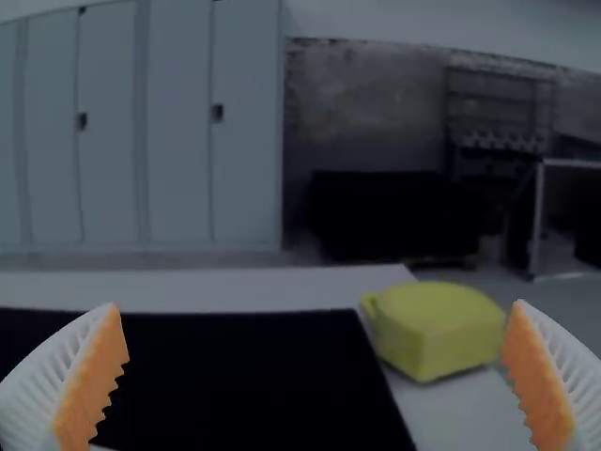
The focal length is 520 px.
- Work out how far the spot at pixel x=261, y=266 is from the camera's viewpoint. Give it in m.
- 3.323 m
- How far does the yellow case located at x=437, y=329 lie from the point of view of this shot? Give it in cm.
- 68.5 cm
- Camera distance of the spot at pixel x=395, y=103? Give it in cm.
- 386.7 cm
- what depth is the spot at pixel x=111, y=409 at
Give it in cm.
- 60.7 cm
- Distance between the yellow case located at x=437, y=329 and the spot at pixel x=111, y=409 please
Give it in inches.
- 18.0 in
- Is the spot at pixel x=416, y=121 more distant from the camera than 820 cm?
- no
